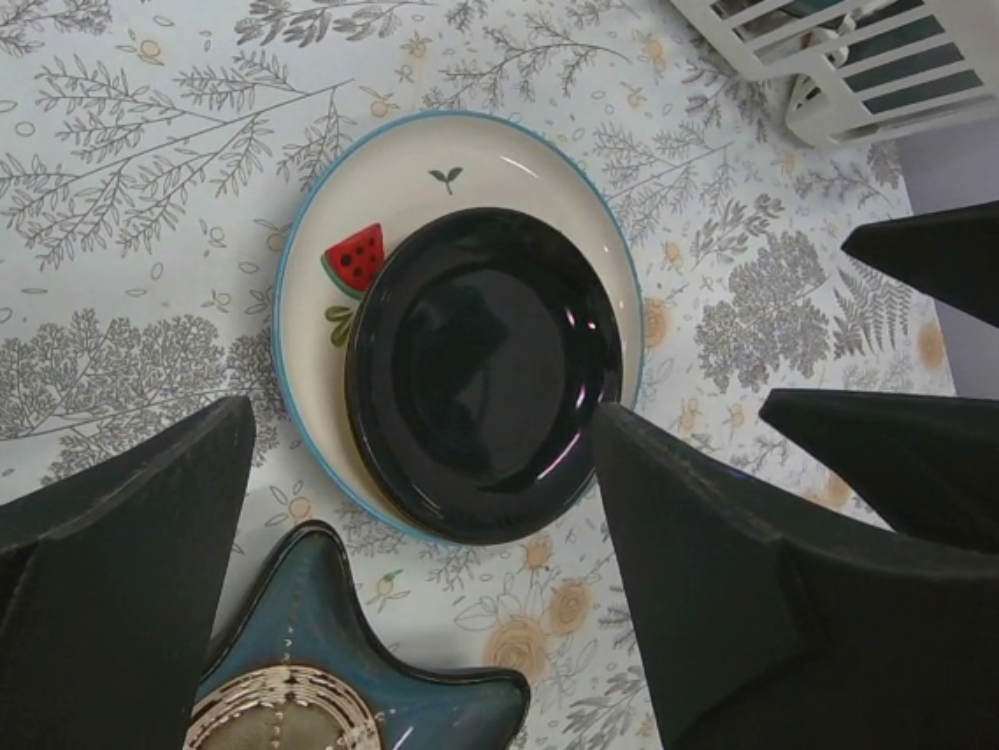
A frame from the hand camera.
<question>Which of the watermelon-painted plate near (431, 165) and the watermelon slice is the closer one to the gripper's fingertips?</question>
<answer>the watermelon slice</answer>
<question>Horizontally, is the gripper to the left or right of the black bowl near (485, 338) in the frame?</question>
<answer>left</answer>
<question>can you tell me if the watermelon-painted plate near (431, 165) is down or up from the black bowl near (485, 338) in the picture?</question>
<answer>up</answer>
